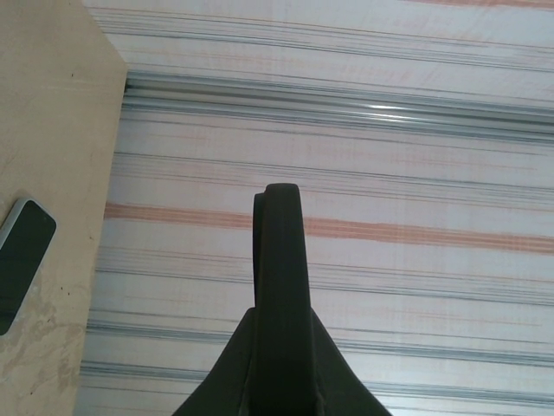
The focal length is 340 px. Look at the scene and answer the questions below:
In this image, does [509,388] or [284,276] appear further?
[509,388]

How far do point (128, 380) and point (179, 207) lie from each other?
13.28 inches

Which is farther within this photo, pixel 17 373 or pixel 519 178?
pixel 519 178

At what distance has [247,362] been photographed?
67mm

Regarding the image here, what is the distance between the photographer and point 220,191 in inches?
26.97

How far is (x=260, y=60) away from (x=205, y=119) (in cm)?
18.1

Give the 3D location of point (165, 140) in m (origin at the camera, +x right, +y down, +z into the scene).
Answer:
(-0.223, -0.134, 0.696)

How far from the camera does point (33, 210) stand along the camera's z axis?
404mm

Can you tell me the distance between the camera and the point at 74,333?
53.7cm

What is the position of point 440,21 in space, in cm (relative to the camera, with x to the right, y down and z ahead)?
(23.1, -25.6, 46.4)

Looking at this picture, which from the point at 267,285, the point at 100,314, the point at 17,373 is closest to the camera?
the point at 267,285

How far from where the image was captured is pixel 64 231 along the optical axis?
0.488m

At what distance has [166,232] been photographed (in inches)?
26.35

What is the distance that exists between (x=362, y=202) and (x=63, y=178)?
0.528 meters

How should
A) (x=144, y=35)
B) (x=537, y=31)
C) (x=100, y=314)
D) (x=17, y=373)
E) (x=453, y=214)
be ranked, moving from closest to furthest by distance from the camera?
(x=17, y=373) < (x=537, y=31) < (x=144, y=35) < (x=100, y=314) < (x=453, y=214)

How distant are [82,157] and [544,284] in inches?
35.23

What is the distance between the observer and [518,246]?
0.689 meters

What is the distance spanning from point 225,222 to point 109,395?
15.22 inches

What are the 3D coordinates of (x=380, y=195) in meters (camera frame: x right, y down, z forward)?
(0.220, -0.021, 0.695)

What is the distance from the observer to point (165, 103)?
2.299ft

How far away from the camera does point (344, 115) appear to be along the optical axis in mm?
707

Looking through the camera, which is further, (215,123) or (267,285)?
(215,123)

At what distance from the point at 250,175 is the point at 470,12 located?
1.448 ft
